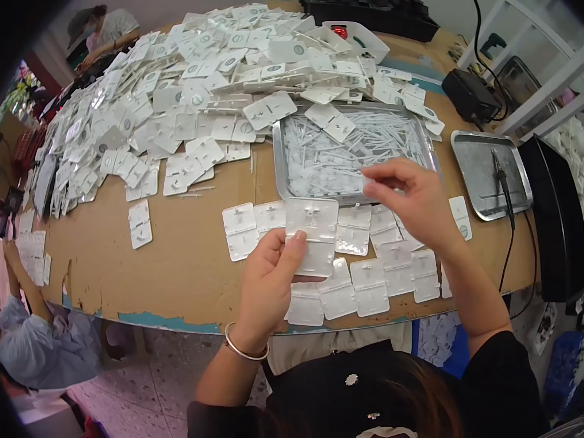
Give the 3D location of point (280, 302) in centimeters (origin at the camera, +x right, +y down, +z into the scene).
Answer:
(-1.2, 8.0, 20.5)

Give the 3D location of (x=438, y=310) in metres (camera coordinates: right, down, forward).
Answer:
(0.252, 0.156, 0.304)

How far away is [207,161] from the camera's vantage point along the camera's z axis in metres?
0.367

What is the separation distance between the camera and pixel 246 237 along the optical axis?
34.2cm

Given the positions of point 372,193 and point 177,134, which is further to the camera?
point 177,134

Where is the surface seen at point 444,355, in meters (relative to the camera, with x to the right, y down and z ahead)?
(0.883, 0.791, 0.896)

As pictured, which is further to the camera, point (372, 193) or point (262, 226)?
point (262, 226)

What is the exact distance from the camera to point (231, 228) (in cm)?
34.7

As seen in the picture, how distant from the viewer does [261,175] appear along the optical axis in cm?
37.7

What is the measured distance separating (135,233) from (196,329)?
8.50 inches

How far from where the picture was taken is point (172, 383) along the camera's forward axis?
960mm

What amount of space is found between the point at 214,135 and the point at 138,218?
21.4cm

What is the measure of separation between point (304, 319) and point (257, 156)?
0.283 m

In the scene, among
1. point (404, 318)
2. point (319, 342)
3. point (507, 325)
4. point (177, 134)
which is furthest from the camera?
point (319, 342)

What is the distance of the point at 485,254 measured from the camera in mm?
326

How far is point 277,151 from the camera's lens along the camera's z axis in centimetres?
35.8

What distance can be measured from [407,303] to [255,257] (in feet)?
0.847

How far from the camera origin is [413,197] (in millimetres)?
202

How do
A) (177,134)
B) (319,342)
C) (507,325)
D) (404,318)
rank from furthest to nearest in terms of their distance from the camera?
(319,342) > (177,134) > (404,318) > (507,325)

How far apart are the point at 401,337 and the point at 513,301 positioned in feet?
5.419

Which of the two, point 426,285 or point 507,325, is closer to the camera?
point 507,325

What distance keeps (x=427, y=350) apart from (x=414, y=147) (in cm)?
112.1

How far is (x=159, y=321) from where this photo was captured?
31.2cm
